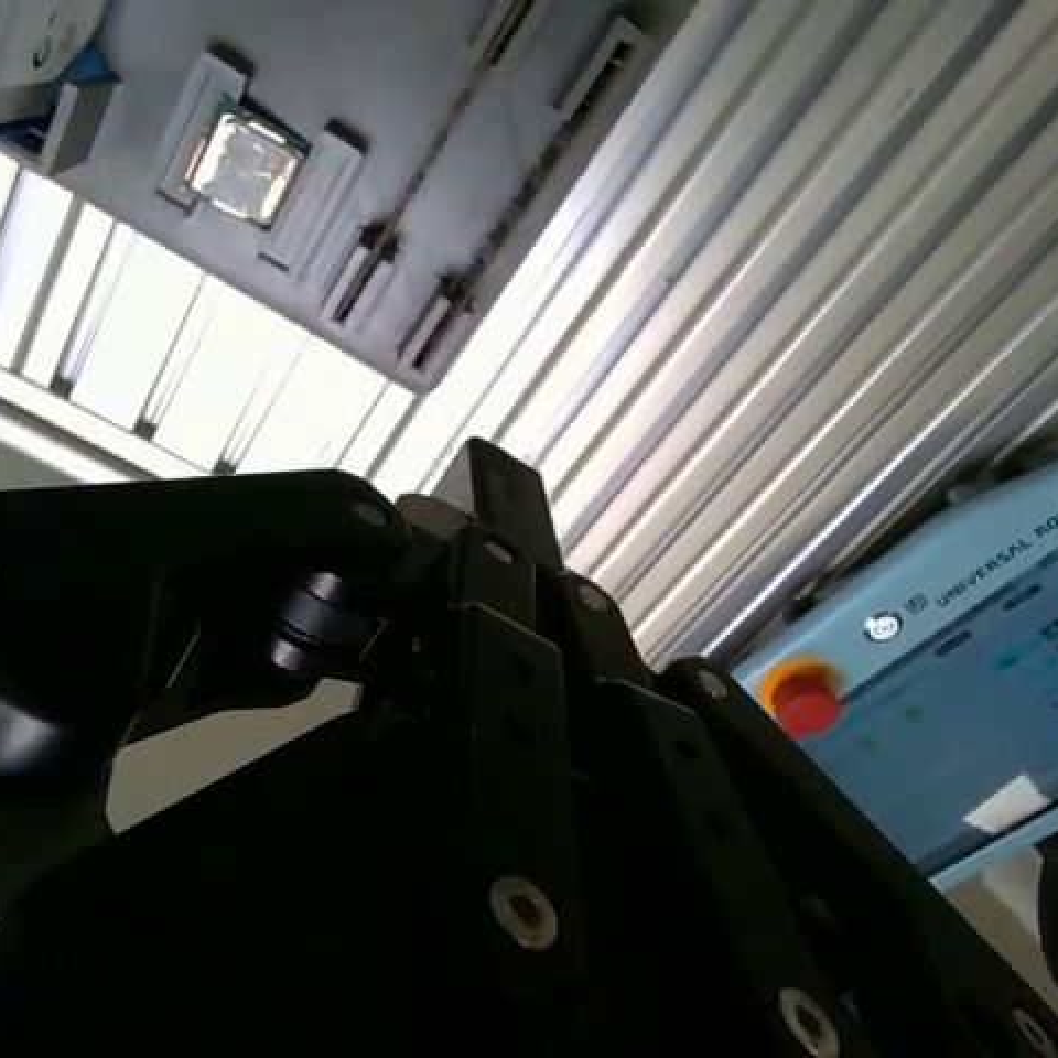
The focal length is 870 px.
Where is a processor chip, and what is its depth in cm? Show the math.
Location: (243, 170)
Edges: (223, 210), (267, 123)
Apparent size = sqrt((267 - 223)^2 + (210 - 123)^2) = 97 px
Actual size: about 3.5 cm
Depth = focal length * actual size / apparent size = 870 * 3.5 / 97 = 31.4 cm
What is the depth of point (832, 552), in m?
0.423
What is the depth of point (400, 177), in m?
0.328
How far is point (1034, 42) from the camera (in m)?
0.309
